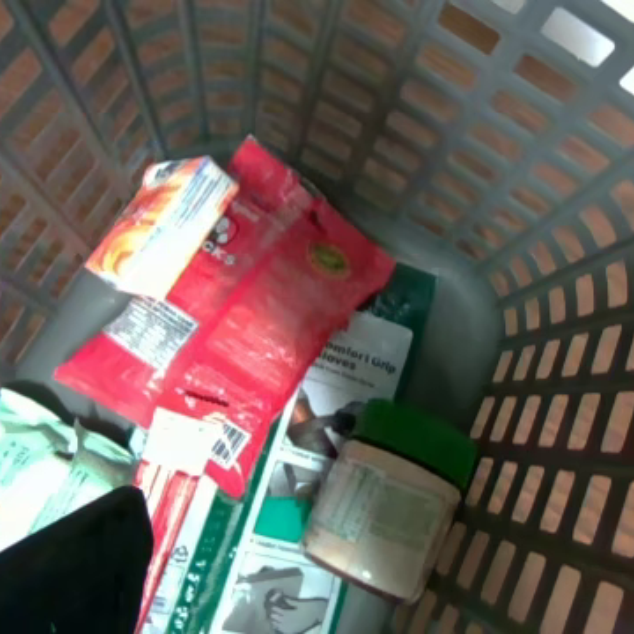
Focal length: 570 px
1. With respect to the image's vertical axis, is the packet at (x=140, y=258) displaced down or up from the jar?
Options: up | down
up
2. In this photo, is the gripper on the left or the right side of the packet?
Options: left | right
right
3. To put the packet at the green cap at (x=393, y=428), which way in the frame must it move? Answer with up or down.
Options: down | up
down
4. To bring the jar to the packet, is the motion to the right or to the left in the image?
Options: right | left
left
